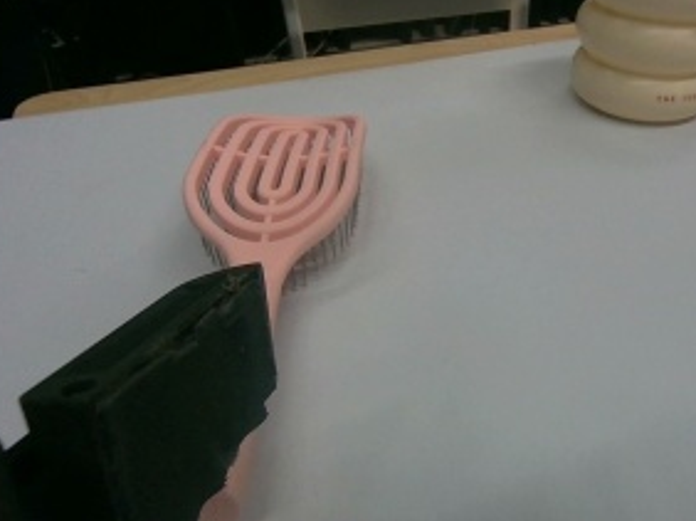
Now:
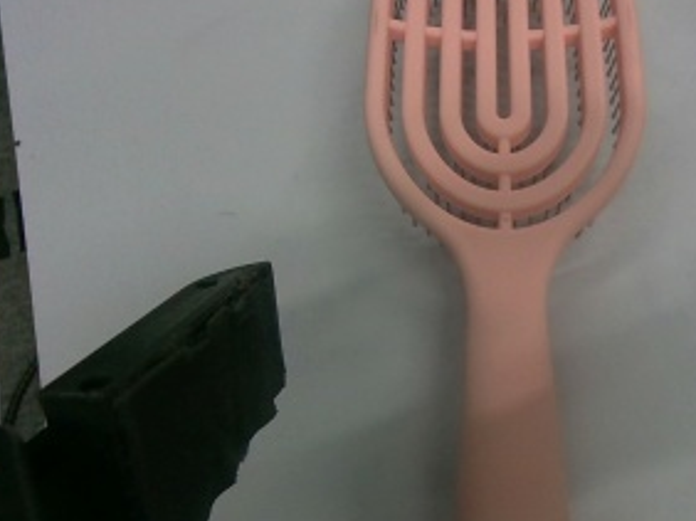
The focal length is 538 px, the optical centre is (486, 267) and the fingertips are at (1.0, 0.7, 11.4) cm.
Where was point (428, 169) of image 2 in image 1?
[221, 214]
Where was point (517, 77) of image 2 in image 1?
[287, 174]
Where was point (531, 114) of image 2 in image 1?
[291, 188]
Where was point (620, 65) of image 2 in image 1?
[347, 167]
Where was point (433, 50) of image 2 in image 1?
[238, 161]
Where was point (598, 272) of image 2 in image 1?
[341, 290]
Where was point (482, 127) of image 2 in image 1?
[259, 193]
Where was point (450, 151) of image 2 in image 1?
[237, 205]
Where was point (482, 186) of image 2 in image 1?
[253, 221]
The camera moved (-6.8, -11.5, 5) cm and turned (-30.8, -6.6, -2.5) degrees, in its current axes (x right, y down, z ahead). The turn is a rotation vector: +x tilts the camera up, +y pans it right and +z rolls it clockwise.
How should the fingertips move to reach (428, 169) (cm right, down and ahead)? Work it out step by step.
Match in image 1: (221, 214)
Lens distortion: small
Corrected for the turn = (221, 214) rotated by (30.8, 6.6, 2.5) degrees = (254, -130)
Shift in y = -130 − 169 = -299 px
Pixels from centre = -130 − 267 = -397 px
Depth = (focal length × move down − pixels from centre × move ahead) / shift = (538 × (-11.5) − (-397) × 5) / (-299) = (-6187 − (-1985)) / (-299) = -4202 / (-299) = 14.1 cm
Right of the camera = (x − centre x) × depth / focal length = (428 − 486) × 14.1 / 538 = -1.5 cm
Down from the camera = (y − centre y) × depth / focal length = (169 − 267) × 14.1 / 538 = -2.6 cm
Offset = (right, down, depth) − fingertips = (-1.5, -2.6, 14.1) − (1.0, 0.7, 11.4) = (-2.5, -3.3, 2.7) cm
If I closed now, would that point be between the fingertips? no
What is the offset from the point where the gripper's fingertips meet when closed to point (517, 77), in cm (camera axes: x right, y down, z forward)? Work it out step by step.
Match in image 1: (287, 174)
Lens distortion: small
Corrected for the turn = (287, 174) rotated by (30.8, 6.6, 2.5) degrees = (322, -192)
Shift in y = -192 − 77 = -269 px
Pixels from centre = -192 − 267 = -459 px
Depth = (focal length × move down − pixels from centre × move ahead) / shift = (538 × (-11.5) − (-459) × 5) / (-269) = (-6187 − (-2295)) / (-269) = -3892 / (-269) = 14.5 cm
Right of the camera = (x − centre x) × depth / focal length = (517 − 486) × 14.5 / 538 = 0.8 cm
Down from the camera = (y − centre y) × depth / focal length = (77 − 267) × 14.5 / 538 = -5.1 cm
Offset = (right, down, depth) − fingertips = (0.8, -5.1, 14.5) − (1.0, 0.7, 11.4) = (-0.2, -5.8, 3.1) cm
If I closed now, would that point be between the fingertips? no
